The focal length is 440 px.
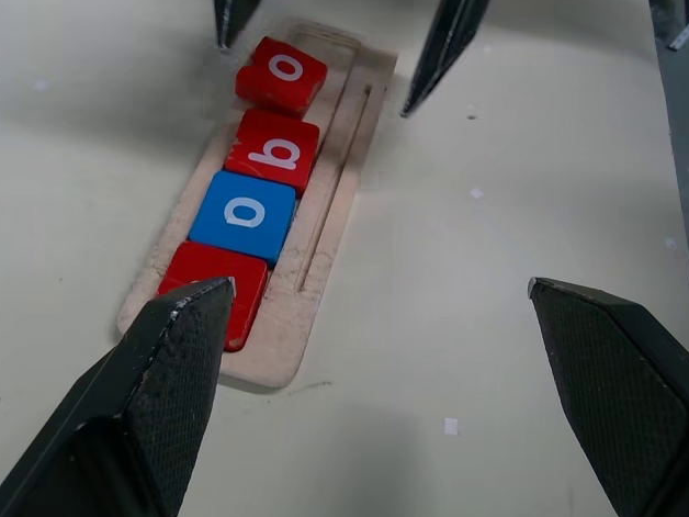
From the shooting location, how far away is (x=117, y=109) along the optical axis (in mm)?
178

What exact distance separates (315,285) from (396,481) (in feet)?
0.217

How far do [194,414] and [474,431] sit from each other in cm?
9.4

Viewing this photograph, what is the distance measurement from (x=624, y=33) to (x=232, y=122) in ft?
0.767

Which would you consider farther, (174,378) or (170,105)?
(170,105)

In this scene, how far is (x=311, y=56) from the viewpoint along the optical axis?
189mm

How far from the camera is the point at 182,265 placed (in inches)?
5.61

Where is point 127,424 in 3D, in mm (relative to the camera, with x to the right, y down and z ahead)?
(-29, 22, 57)

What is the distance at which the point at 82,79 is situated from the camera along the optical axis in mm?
182

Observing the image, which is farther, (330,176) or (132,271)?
(330,176)

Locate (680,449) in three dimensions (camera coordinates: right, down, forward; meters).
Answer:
(0.045, 0.026, 0.057)

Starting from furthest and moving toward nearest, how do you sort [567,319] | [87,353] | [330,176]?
[330,176]
[87,353]
[567,319]

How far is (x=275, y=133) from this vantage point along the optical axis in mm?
170

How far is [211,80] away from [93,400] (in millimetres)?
169

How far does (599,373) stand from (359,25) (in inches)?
7.87

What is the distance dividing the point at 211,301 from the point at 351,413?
67 millimetres

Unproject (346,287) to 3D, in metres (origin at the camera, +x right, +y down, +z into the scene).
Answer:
(0.000, 0.010, 0.154)

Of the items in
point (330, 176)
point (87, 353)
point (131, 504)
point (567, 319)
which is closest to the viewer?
point (131, 504)

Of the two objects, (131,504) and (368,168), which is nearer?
(131,504)

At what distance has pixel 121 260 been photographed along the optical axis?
149mm

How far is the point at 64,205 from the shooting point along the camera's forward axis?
15.5cm

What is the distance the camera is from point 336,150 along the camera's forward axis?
17.7cm

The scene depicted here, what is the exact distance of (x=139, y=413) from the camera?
2.37 inches
